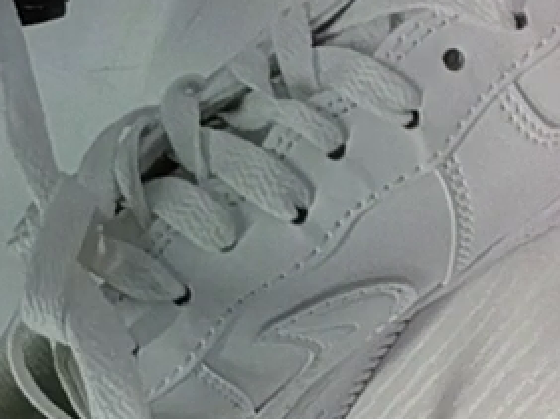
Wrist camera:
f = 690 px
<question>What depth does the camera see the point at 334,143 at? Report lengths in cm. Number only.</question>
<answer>11.8</answer>
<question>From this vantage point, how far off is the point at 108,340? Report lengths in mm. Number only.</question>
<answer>110</answer>
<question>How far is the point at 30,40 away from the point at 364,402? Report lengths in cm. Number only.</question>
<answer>30.0</answer>
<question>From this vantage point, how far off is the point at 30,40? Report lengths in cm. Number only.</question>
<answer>38.7</answer>
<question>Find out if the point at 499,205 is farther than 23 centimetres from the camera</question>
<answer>nope</answer>
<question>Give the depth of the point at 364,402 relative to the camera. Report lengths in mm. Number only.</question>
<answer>208</answer>
